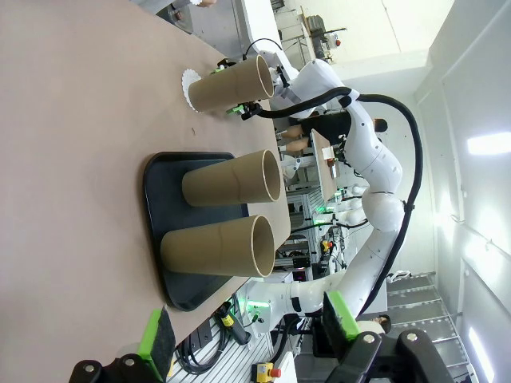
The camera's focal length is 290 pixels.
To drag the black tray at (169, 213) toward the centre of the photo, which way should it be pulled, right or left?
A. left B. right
B. right
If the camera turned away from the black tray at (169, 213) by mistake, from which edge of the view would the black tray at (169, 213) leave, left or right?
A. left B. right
A. left
